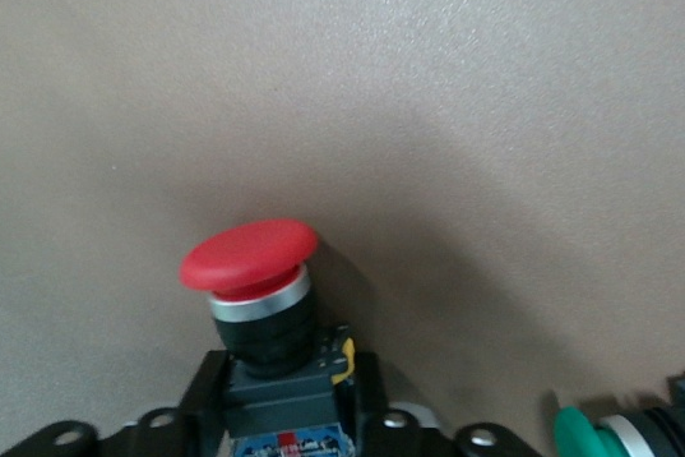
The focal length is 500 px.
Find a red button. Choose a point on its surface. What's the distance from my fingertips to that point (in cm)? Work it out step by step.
Where the fingertips would meet: pixel (290, 380), depth ≈ 16.4 cm
Red button: pixel (245, 263), depth ≈ 12.8 cm
Forward = object depth - fingertip depth = 12.8 - 16.4 = -3.6 cm
Right of the fingertips ≈ -0.9 cm
Down from the fingertips ≈ -4.4 cm
Total distance = √(forward² + right² + down²) = √((-3.6)² + (-0.9)² + (-4.4)²) = 5.8 cm
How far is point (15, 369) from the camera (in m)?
0.17
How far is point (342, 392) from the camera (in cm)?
13.9
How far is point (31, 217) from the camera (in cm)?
16.0
